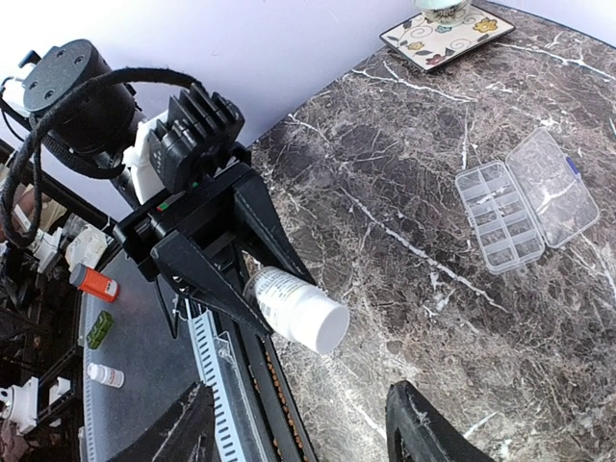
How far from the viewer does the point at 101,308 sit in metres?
0.669

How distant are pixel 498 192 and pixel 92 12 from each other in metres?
0.698

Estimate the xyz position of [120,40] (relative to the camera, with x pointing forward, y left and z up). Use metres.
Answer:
(0.475, 0.327, 0.350)

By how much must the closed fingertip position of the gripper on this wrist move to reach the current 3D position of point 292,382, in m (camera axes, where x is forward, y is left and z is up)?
(0.260, 0.008, -0.121)

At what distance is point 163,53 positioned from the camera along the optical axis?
1.706ft

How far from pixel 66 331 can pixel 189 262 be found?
3.087 metres

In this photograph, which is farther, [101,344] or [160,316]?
[101,344]

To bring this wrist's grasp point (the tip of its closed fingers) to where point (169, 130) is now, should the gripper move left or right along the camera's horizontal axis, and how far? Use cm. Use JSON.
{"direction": "left", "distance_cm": 5.2}

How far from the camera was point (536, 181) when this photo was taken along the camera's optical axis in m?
0.311

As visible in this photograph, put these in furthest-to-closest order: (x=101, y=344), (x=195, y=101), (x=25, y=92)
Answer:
1. (x=101, y=344)
2. (x=25, y=92)
3. (x=195, y=101)

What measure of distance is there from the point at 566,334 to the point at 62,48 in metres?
0.460

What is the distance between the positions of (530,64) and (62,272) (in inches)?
70.15

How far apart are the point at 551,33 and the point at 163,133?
64.2 centimetres

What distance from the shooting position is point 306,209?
48.2cm

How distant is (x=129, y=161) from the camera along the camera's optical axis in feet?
0.494

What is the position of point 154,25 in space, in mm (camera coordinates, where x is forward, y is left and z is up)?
(482, 263, 376)

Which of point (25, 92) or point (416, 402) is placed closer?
point (416, 402)

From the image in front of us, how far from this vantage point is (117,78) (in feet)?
0.397

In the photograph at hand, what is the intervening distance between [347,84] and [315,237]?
0.338m

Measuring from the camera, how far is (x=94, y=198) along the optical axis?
64.8 cm

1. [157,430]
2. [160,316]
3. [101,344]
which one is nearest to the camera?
[157,430]

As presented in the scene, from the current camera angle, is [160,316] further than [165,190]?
Yes

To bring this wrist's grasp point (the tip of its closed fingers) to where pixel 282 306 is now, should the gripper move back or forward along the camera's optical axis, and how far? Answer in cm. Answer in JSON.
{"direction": "forward", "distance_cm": 7.6}

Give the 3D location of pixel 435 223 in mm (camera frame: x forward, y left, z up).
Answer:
(360, -158, 9)

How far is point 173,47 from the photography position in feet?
1.706

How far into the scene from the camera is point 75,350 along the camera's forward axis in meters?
0.619

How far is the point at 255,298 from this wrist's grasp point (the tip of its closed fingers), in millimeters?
94
